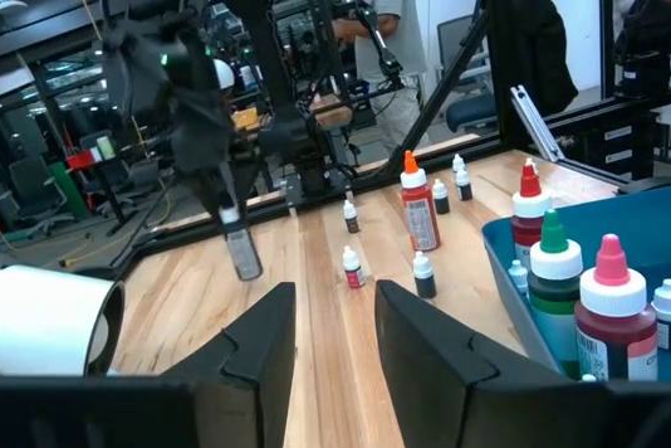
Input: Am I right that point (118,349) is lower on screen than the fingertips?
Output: Yes.
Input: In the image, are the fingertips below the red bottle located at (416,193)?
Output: Yes.
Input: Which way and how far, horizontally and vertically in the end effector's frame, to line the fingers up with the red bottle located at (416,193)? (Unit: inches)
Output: The alignment correction needed for the red bottle located at (416,193) in gripper coordinates is 4.8 in to the right and 2.5 in down.
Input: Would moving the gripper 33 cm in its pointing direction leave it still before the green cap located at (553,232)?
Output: no
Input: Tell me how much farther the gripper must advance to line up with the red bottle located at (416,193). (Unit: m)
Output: The red bottle located at (416,193) is 0.357 m ahead.
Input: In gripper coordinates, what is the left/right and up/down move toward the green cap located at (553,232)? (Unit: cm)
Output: To line the gripper up with the green cap located at (553,232) in its own frame, it should move 14.2 cm to the right and 2.9 cm down.
